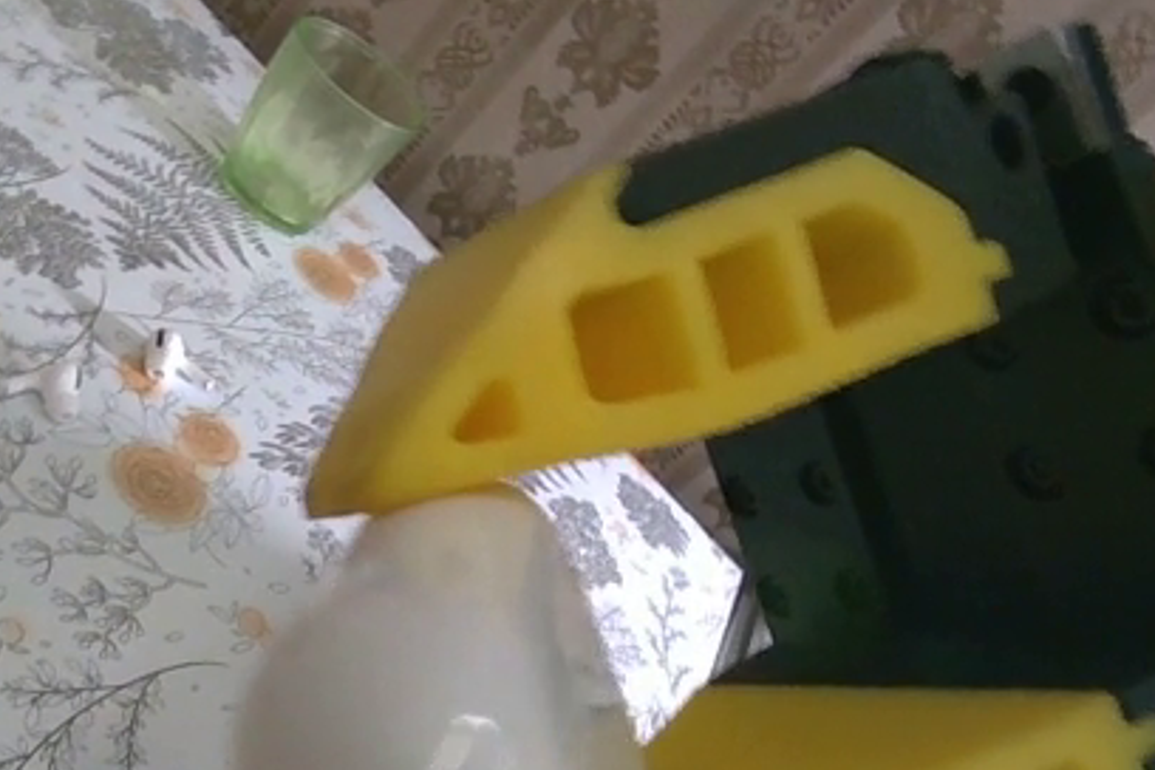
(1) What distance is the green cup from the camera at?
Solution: 55.6 centimeters
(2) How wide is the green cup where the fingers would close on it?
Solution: 7.4 centimeters
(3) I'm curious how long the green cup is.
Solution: 11.3 centimeters
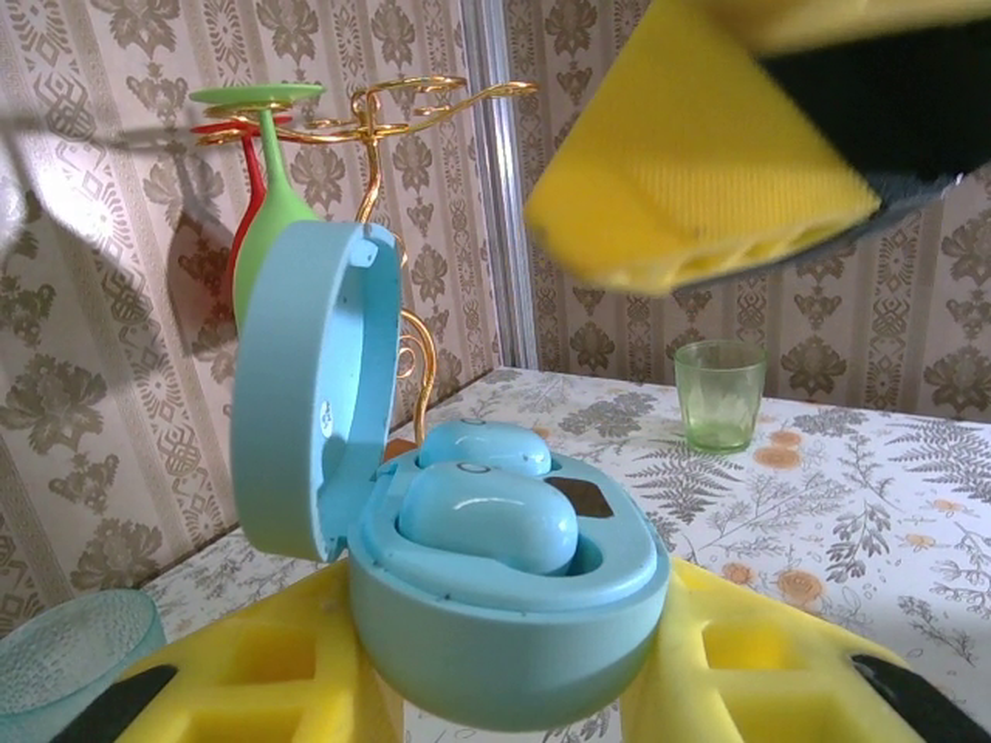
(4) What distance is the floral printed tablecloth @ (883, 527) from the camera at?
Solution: 44.5 centimeters
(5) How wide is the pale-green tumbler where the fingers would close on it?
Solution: 7.3 centimeters
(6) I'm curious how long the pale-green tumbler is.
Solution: 11.0 centimeters
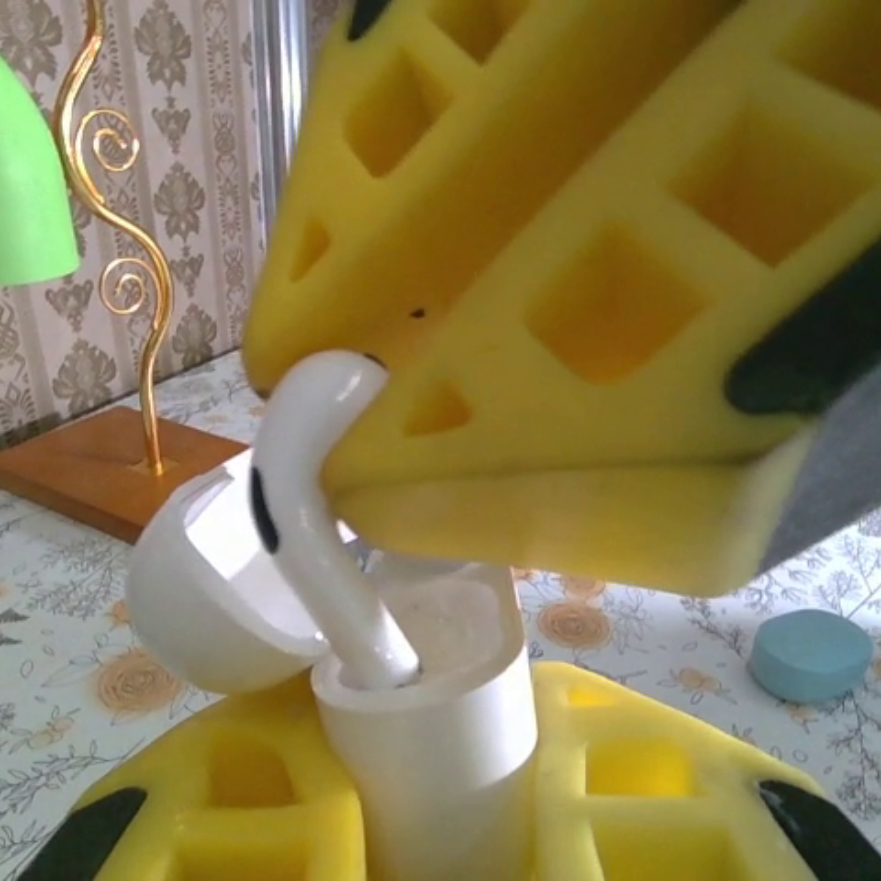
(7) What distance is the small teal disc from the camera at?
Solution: 33.9 centimeters
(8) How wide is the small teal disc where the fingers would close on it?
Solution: 5.2 centimeters
